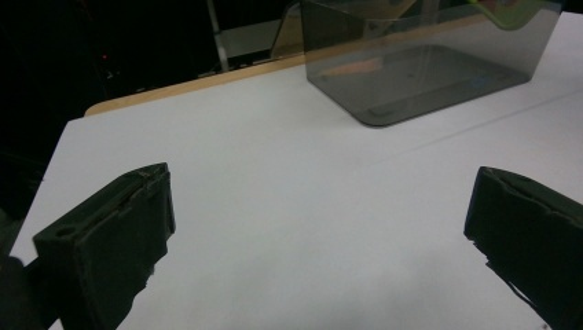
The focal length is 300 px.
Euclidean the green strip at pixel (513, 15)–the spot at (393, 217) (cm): 22.8
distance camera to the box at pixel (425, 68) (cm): 26.7
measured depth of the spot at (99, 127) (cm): 35.1
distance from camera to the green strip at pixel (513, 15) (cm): 27.1
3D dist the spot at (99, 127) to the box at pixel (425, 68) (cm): 36.0
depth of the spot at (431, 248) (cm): 18.3
